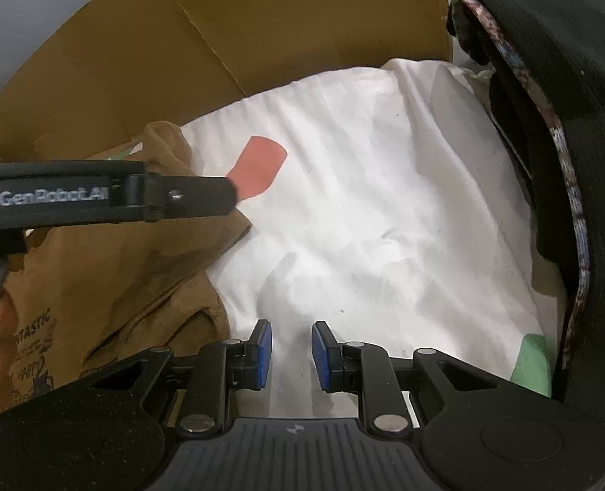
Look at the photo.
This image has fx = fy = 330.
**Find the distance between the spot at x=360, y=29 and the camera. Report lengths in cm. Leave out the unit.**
25

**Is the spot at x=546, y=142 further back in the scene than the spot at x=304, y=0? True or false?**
false

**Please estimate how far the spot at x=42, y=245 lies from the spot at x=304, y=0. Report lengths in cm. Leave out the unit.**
41

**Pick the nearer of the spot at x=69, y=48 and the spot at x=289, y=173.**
spot at x=289, y=173

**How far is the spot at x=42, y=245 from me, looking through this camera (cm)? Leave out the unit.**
33

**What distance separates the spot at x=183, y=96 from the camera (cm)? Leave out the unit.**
36

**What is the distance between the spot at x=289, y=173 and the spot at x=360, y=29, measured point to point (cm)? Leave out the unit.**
16

